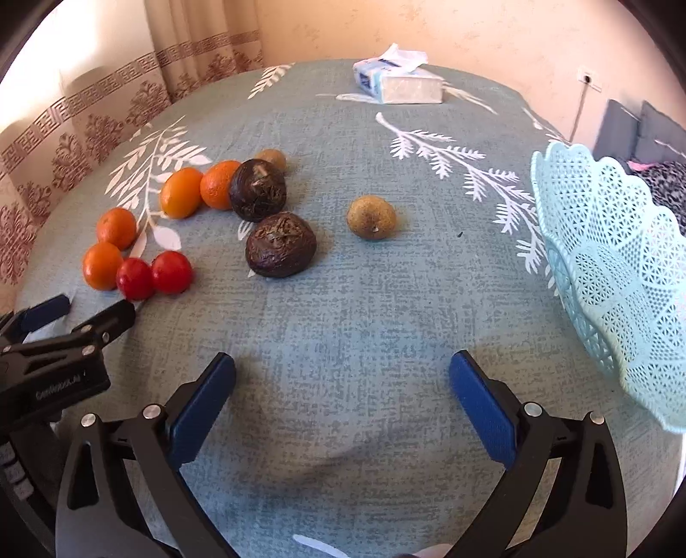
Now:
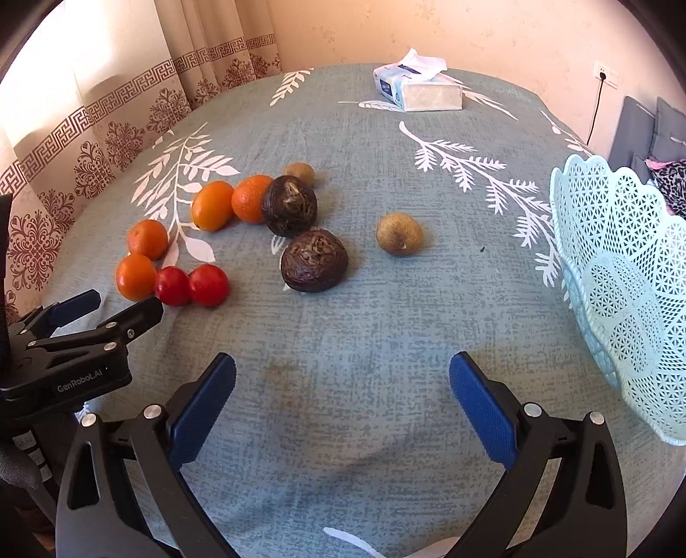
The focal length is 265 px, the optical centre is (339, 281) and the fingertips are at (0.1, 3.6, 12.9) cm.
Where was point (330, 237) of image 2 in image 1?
[298, 220]
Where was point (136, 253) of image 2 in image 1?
[104, 242]
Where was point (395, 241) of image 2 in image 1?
[367, 224]
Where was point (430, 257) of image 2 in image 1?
[404, 242]
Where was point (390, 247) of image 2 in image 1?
[361, 230]
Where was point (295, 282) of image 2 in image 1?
[259, 267]
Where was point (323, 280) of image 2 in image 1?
[289, 264]
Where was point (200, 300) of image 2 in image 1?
[163, 288]
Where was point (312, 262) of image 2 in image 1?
[277, 244]
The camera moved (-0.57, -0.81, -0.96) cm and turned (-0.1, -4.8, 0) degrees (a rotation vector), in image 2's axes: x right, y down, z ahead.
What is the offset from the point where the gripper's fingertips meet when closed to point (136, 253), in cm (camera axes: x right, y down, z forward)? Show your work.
Same point in image 1: (104, 242)
Lens distortion: too large to triangulate
Depth: about 16.3 cm
Right of the camera: about -16.2 cm
Down from the camera: about -2.2 cm
Offset = (right, down, depth) - fingertips = (-16.2, -2.2, 16.3) - (0.1, 3.6, 12.9) = (-16.3, -5.8, 3.4) cm
Would closing now pinch that exact spot? no
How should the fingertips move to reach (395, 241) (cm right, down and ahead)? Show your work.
Same point in image 1: (367, 224)
Lens distortion: small
Without the rotation = (367, 224) rotated by (0.1, 4.8, 0) degrees = (390, 223)
Shift in y = 223 - 241 = -18 px
Pixels from centre = 223 - 281 = -58 px
Depth = (focal length * move down - pixels from centre * move ahead) / shift = (265 * (-0.81) - (-58) * (-0.96)) / (-18) = (-214.65 - 55.68) / (-18) = -270.33 / (-18) = 15.0 cm
Right of the camera = (x - centre x) * depth / focal length = (395 - 339) * 15.0 / 265 = 3.2 cm
Down from the camera = (y - centre y) * depth / focal length = (241 - 281) * 15.0 / 265 = -2.3 cm
Offset = (right, down, depth) - fingertips = (3.2, -2.3, 15.0) - (0.1, 3.6, 12.9) = (3.1, -5.9, 2.1) cm
Would closing now pinch that exact spot? no
